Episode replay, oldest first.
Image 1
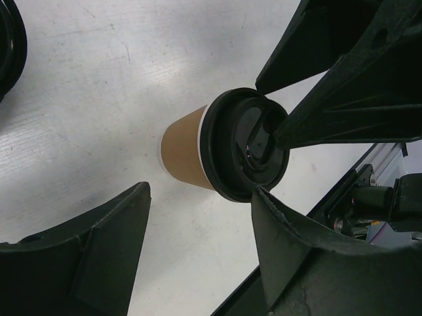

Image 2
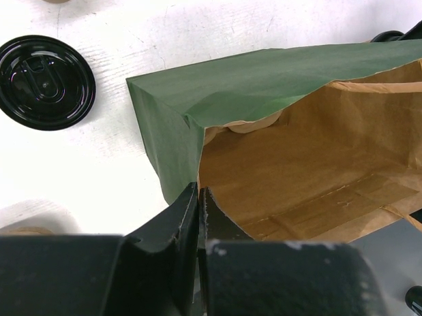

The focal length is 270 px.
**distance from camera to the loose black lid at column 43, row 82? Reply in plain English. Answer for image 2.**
The depth of the loose black lid at column 43, row 82 is 26.7 cm.

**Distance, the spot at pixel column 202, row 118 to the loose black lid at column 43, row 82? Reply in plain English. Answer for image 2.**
Measured point to point, the spot at pixel column 202, row 118 and the loose black lid at column 43, row 82 are 22.2 cm apart.

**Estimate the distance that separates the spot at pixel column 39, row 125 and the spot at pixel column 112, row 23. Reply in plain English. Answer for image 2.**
Going straight from the spot at pixel column 39, row 125 to the spot at pixel column 112, row 23 covers 16.1 cm.

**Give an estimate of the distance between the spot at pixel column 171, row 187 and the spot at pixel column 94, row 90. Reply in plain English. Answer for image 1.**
A straight line from the spot at pixel column 171, row 187 to the spot at pixel column 94, row 90 would be 11.5 cm long.

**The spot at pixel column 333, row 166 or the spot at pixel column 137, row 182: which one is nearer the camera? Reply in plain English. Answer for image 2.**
Depth-wise, of the spot at pixel column 333, row 166 and the spot at pixel column 137, row 182, the nearer is the spot at pixel column 333, row 166.

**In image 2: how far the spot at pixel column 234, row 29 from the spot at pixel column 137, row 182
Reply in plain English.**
The 3D distance between the spot at pixel column 234, row 29 and the spot at pixel column 137, row 182 comes to 26.5 cm.

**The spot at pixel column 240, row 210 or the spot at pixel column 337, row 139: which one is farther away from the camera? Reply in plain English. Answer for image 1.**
Between the spot at pixel column 240, row 210 and the spot at pixel column 337, row 139, the object deeper in the scene is the spot at pixel column 240, row 210.

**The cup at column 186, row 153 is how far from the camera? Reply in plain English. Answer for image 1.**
The cup at column 186, row 153 lies at roughly 20.6 cm from the camera.

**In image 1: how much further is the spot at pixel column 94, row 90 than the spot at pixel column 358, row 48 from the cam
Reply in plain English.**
From the camera, the spot at pixel column 94, row 90 is more distant than the spot at pixel column 358, row 48 by 10.1 cm.

